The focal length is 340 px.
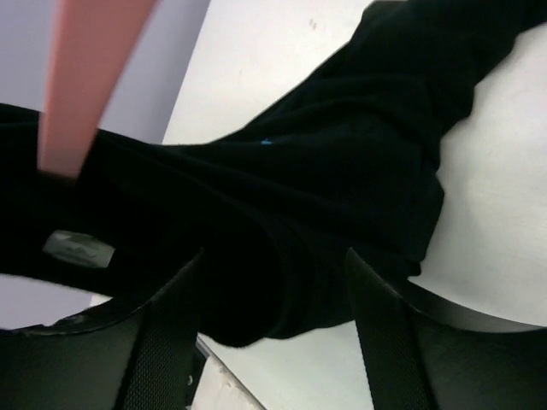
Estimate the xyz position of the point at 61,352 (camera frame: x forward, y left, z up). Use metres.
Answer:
(0.047, 0.031, -0.020)

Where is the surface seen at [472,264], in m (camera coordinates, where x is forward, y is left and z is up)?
(0.269, -0.155, -0.044)

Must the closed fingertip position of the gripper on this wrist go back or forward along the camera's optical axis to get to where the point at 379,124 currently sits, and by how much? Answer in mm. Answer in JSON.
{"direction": "forward", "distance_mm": 109}

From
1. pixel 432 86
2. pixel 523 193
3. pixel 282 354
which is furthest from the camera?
pixel 282 354

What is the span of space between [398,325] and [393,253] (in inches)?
6.51

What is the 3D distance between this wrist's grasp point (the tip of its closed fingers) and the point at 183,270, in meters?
0.045

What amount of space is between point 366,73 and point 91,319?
28.4 cm

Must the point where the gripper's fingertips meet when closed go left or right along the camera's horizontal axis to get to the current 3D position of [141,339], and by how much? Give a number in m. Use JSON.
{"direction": "left", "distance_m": 0.030}

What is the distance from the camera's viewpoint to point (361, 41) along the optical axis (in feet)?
0.978

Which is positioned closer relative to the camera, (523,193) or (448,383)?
(448,383)

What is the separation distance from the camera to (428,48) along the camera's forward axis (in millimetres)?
275

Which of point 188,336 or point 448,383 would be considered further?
point 188,336

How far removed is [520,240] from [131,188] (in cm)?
27.0

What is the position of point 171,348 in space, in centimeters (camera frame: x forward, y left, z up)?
(9.2, 3.0, -3.8)

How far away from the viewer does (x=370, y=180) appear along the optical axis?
23.2cm

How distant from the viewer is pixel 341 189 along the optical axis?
0.224 metres

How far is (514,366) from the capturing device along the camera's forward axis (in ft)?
0.141

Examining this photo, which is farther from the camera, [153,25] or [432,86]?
[153,25]

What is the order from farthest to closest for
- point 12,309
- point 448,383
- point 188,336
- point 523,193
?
point 12,309 > point 523,193 > point 188,336 > point 448,383

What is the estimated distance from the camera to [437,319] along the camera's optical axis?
0.075 meters

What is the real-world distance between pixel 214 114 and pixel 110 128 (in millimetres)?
224

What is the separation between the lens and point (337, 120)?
0.263m

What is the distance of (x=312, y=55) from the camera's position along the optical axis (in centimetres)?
43.7

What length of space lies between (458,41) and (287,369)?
13.94 inches

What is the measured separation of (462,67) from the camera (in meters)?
0.277

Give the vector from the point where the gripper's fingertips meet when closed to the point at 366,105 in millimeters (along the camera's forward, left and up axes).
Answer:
(115, -69, 101)
